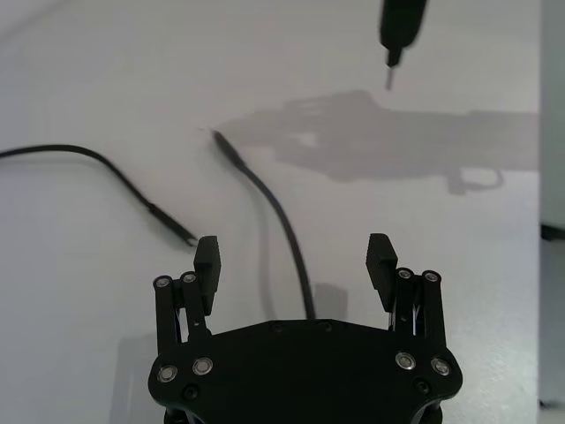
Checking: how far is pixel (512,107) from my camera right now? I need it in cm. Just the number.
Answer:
28.0
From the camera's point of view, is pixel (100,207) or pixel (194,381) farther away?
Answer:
pixel (100,207)
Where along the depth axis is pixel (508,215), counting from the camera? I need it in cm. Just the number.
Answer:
22.2
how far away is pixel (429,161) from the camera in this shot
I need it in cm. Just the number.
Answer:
24.8
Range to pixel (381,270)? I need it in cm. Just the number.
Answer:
15.1
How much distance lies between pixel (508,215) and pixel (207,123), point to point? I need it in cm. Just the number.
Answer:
22.1
